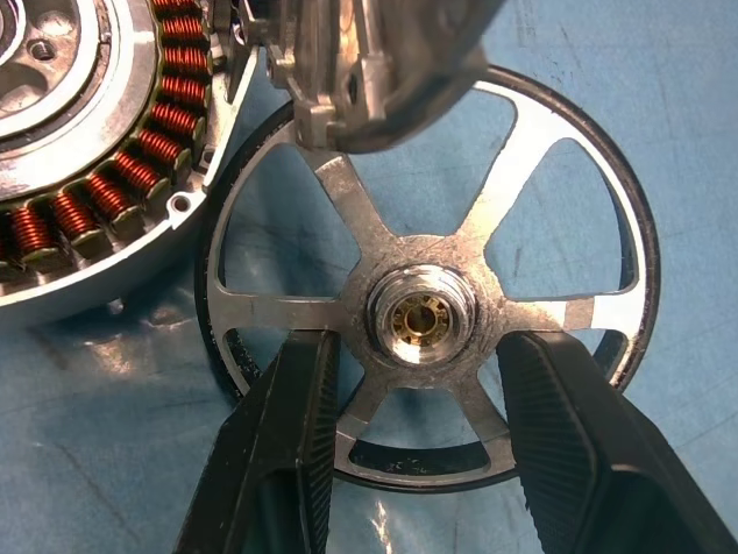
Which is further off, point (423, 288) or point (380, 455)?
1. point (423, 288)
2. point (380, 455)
2
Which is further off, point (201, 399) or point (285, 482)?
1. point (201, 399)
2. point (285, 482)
1
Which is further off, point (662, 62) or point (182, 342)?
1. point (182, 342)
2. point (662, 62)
2
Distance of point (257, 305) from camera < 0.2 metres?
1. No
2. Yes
2
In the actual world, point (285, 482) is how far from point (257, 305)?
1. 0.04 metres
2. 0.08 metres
1
